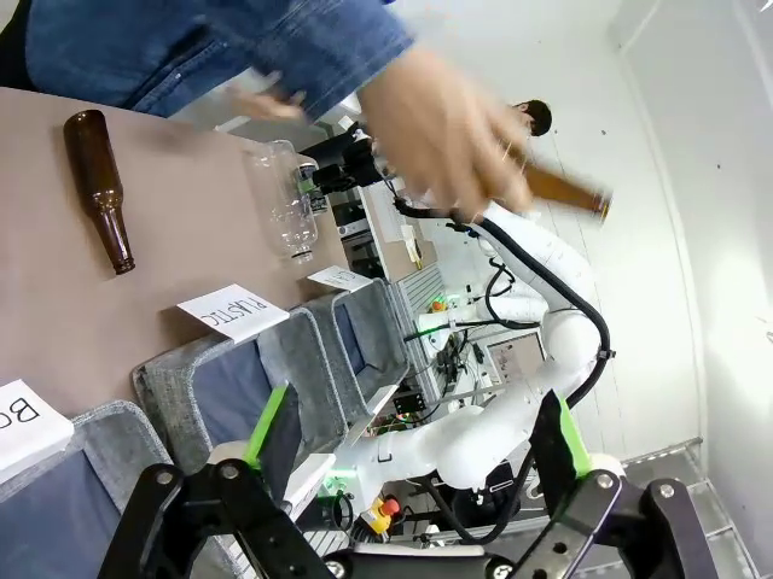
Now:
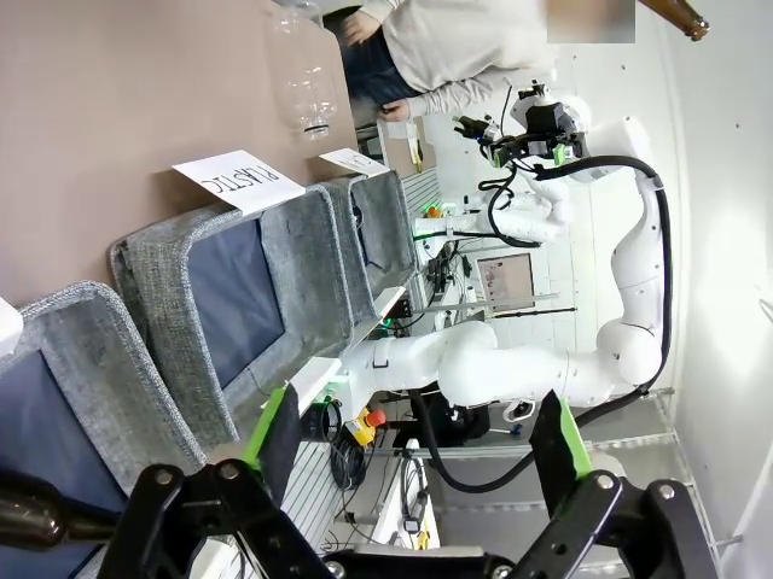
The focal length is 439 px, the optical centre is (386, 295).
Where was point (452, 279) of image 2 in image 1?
[463, 367]
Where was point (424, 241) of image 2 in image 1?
[429, 336]
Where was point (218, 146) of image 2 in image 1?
[215, 281]
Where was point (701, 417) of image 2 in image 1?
[732, 460]
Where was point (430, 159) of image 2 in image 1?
[430, 256]
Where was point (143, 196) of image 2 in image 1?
[155, 329]
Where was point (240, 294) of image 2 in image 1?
[244, 404]
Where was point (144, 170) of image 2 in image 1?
[154, 308]
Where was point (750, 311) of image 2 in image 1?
[761, 345]
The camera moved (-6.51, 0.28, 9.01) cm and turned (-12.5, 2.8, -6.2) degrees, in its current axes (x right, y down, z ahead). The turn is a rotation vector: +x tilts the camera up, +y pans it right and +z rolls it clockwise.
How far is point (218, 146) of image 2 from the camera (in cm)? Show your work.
Same point in image 1: (215, 281)
Lens distortion: too large to triangulate
Estimated depth ~ 49.1 cm
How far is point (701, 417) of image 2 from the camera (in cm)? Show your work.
Same point in image 1: (732, 460)
Lens distortion: too large to triangulate
Estimated depth ~ 285.6 cm
